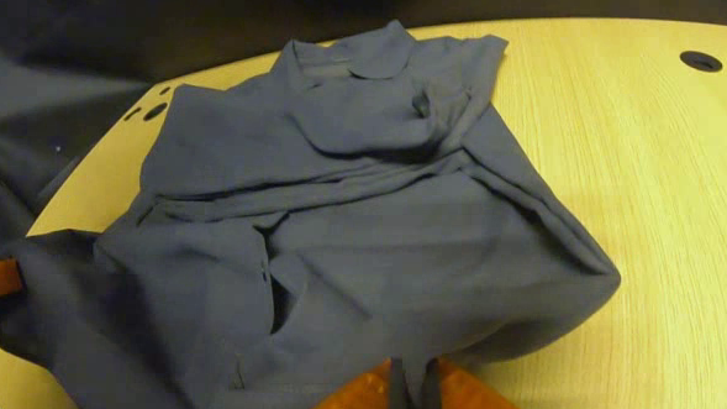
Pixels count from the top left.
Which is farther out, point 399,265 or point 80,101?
point 80,101

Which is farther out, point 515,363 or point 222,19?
point 222,19

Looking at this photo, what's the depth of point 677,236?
approximately 19.9 cm

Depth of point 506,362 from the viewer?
approximately 19.0 cm

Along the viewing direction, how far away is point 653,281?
approximately 18.7 cm

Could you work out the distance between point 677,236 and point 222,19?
approximately 66.1 cm

